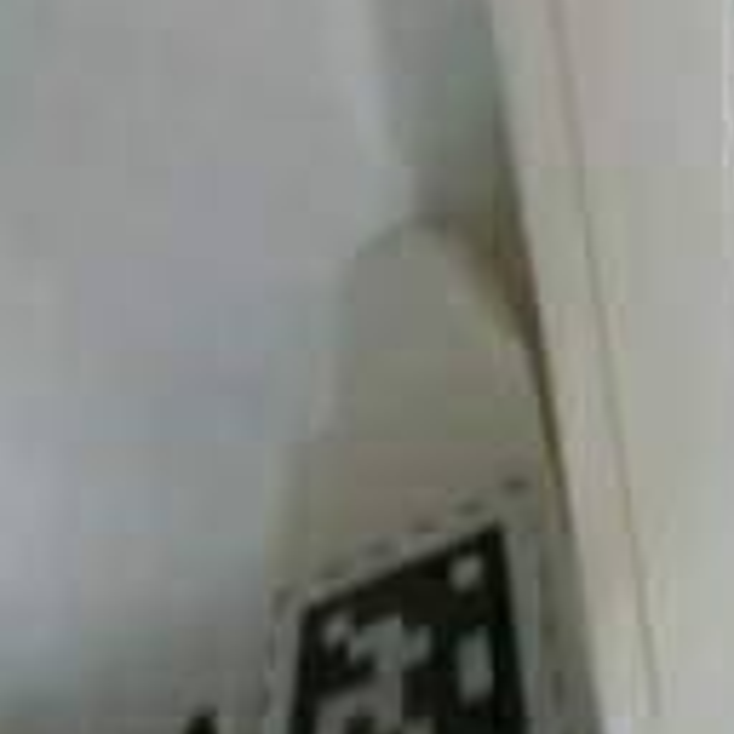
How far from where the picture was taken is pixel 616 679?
4.91 inches

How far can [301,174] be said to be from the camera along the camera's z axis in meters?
0.137

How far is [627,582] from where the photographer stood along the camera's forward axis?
0.398 feet

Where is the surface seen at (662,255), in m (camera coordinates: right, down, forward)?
(0.037, -0.008, 0.111)

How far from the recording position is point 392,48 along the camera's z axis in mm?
133

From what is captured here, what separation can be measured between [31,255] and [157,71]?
0.083ft

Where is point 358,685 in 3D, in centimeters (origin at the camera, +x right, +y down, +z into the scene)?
(-0.1, 1.4, 7.3)

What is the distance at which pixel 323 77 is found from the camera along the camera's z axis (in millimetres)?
134

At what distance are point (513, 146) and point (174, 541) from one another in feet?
0.232

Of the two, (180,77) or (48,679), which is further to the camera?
(48,679)

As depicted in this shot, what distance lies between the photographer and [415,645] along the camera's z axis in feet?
0.240

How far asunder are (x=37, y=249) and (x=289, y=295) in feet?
0.121

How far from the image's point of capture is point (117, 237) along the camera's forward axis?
5.49 inches

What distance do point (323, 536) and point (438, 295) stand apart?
0.043 meters

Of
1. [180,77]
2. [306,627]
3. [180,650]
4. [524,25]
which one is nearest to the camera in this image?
[306,627]

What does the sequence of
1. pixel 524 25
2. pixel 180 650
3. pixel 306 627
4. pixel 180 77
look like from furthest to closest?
pixel 180 650
pixel 180 77
pixel 524 25
pixel 306 627

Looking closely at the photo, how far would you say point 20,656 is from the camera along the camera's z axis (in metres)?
0.155

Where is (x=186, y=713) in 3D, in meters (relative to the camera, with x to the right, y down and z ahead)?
(-0.030, 0.033, 0.157)

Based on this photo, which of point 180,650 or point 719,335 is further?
point 180,650

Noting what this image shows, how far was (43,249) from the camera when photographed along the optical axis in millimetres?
140

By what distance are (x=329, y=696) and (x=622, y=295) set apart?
0.185 feet

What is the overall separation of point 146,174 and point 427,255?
0.042 meters

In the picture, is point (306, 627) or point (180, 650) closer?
point (306, 627)
